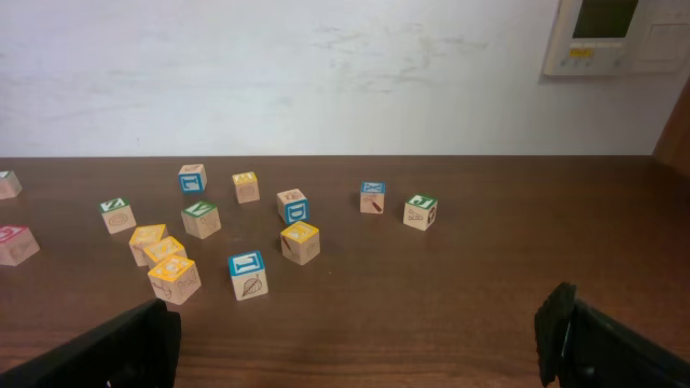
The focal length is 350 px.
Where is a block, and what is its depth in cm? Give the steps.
Position in the image: (248, 269)
Edges: (243, 253), (253, 296)
Size in the image = √((253 - 243)² + (296 - 253)²) = 44 px
Physical size ≈ 4.1 cm
Distance from the camera = focal length × physical size / size in the image = 350 × 4.1 / 44 = 32.6 cm
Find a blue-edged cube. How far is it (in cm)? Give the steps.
Position in the image: (293, 204)
Edges: (278, 210), (307, 203)
Size in the image = √((307 - 278)² + (210 - 203)²) = 30 px
Physical size ≈ 3.8 cm
Distance from the camera = focal length × physical size / size in the image = 350 × 3.8 / 30 = 44.3 cm
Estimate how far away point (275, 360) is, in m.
0.273
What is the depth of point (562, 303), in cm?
8.7
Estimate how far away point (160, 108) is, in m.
0.585
